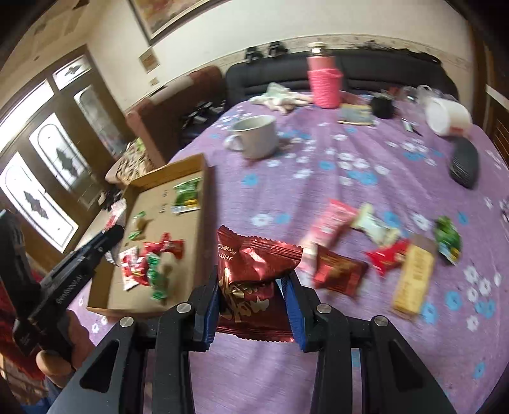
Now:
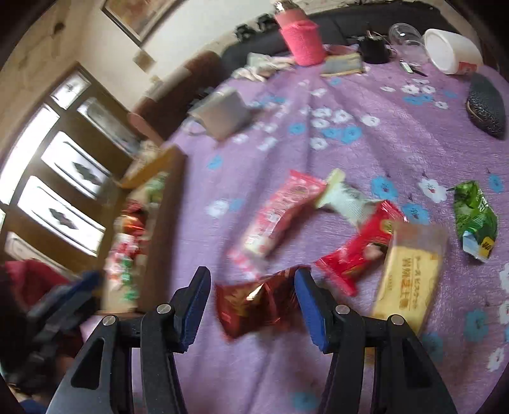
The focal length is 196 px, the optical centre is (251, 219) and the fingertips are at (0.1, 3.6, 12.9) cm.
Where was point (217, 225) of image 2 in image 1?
[263, 233]
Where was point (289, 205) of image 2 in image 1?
[337, 222]
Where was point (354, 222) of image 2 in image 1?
[377, 238]
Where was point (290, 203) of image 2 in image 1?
[338, 221]
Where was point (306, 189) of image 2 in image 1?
[347, 213]
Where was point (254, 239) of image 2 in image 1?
[315, 244]
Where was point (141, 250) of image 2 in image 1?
[170, 249]
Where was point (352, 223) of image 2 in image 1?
[376, 239]
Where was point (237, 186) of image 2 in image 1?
[278, 203]
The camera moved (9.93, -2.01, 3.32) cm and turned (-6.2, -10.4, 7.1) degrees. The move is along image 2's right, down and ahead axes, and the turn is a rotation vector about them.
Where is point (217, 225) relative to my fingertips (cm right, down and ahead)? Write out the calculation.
In image 1: (263, 233)
Lens distortion: small
Corrected for the turn = (263, 233) rotated by (6.2, 10.4, -7.1) degrees = (300, 208)
Disparity in x = 300 − 217 = 83 px
Pixels from centre = 300 − 251 = 49 px
Depth = (focal length × move right − pixels from centre × move ahead) / disparity = (196 × 9.93 − 49 × 3.32) / 83 = (1946.28 − 162.68) / 83 = 1783.6 / 83 = 21.5 cm
Right of the camera = (x − centre x) × depth / focal length = (217 − 251) × 21.5 / 196 = -3.7 cm
Down from the camera = (y − centre y) × depth / focal length = (225 − 219) × 21.5 / 196 = 0.7 cm
Offset = (right, down, depth) − fingertips = (-3.7, 0.7, 21.5) − (0.1, 3.6, 12.9) = (-3.8, -2.9, 8.6) cm
Between the fingers? no
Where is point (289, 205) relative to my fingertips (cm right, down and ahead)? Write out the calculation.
In image 1: (337, 222)
Lens distortion: too large to triangulate
Depth by eye ≈ 15.1 cm
Right of the camera = (x − centre x) × depth / focal length = (289 − 251) × 15.1 / 196 = 2.9 cm
Down from the camera = (y − centre y) × depth / focal length = (205 − 219) × 15.1 / 196 = -1.1 cm
Offset = (right, down, depth) − fingertips = (2.9, -1.1, 15.1) − (0.1, 3.6, 12.9) = (2.8, -4.7, 2.2) cm
Between the fingers? no
